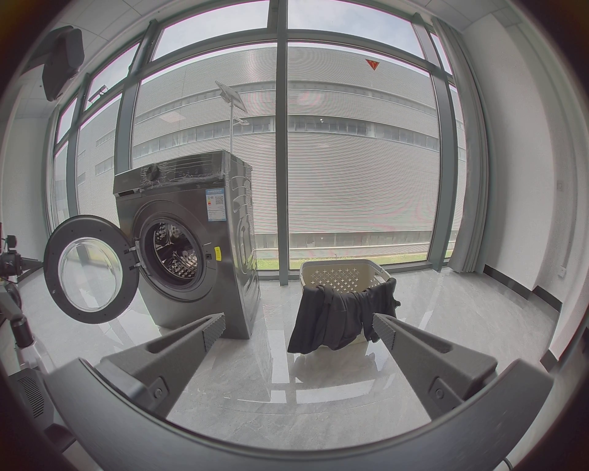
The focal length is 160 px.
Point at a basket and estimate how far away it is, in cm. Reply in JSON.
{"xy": [342, 275], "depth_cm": 79.4}
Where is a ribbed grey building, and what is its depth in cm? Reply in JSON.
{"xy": [365, 135], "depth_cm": 102.2}
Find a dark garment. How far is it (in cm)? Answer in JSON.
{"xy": [330, 318], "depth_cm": 50.7}
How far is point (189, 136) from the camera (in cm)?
97.3
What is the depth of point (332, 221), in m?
1.206
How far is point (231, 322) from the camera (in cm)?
63.3
